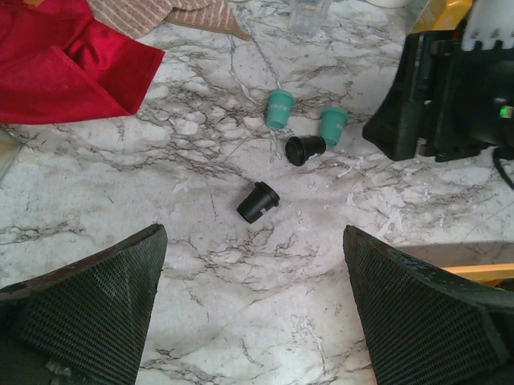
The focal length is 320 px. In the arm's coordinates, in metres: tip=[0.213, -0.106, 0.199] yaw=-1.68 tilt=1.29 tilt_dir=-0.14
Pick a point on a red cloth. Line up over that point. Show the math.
Red cloth: at (70, 68)
Where the gripper would land: (234, 285)
Offset right in the image ≈ -0.197 m
Offset up in the image ≈ 0.233 m
Image right, in the arm's axes = (cos(yaw), sin(yaw)) = (cos(-1.68), sin(-1.68)) = (-0.109, -0.994)
Image up, in the arm's axes = (-sin(yaw), cos(yaw)) = (0.994, -0.109)
Move = offset right × image right + offset up × image up = -0.197 × (-0.109, -0.994) + 0.233 × (0.994, -0.109) = (0.253, 0.170) m
New position = tip + move = (0.213, -0.106) + (0.253, 0.170) = (0.466, 0.064) m
Distance to move = √(0.253² + 0.170²) = 0.305 m
Already lined up (within 0.02 m)? 0.305 ≥ 0.02, so no
